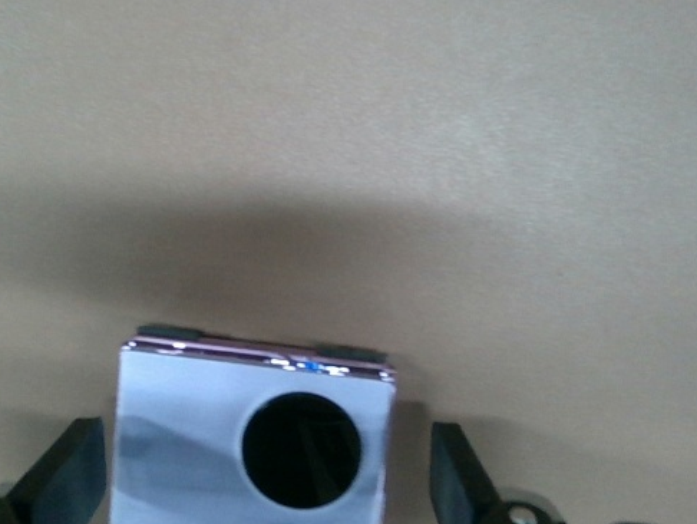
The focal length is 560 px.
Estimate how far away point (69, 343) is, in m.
0.167
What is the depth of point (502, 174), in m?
0.155
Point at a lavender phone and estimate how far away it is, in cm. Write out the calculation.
Location: (253, 455)
Edges: (115, 448), (384, 467)
Span in pixels = √((384 - 115)² + (467 - 448)²) = 270 px
True span ≈ 7.2 cm
Depth = focal length · true span / span in pixels = 560 · 7.2 / 270 = 14.9 cm
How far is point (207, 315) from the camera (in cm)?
16.3
